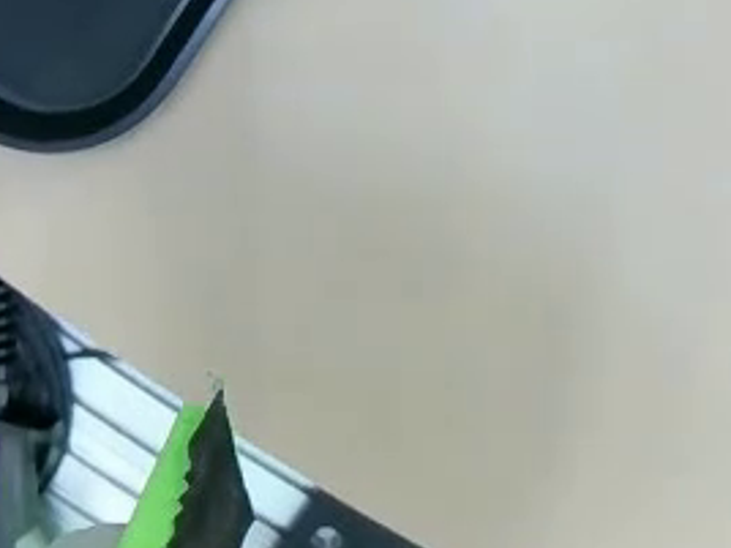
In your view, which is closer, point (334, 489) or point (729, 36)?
point (729, 36)

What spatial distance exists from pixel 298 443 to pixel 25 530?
22.2cm

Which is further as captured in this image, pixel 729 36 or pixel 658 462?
pixel 658 462

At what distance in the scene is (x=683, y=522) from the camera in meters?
0.405

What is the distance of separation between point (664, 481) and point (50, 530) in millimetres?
358

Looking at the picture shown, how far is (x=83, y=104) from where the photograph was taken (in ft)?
1.171

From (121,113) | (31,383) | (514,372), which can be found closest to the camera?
(121,113)

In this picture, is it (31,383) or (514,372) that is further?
(31,383)

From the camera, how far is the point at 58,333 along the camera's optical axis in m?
0.537

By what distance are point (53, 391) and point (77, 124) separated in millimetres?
215

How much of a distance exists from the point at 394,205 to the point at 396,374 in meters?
0.067

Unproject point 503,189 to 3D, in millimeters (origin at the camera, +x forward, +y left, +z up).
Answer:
(370, -52, 32)

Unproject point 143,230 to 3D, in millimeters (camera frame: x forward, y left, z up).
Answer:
(373, 85, 15)

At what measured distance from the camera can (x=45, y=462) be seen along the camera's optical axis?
533 millimetres

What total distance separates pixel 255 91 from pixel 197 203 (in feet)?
0.155

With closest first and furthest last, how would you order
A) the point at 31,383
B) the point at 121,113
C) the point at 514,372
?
the point at 121,113, the point at 514,372, the point at 31,383

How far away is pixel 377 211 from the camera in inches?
14.64

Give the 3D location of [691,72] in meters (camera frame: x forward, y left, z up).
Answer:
(0.360, -0.124, 0.076)

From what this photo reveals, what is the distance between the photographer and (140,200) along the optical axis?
371mm

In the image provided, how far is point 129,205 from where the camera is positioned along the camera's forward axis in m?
0.371

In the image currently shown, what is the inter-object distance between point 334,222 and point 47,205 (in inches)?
4.38

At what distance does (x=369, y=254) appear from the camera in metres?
0.376

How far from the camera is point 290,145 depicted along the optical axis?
1.201 feet
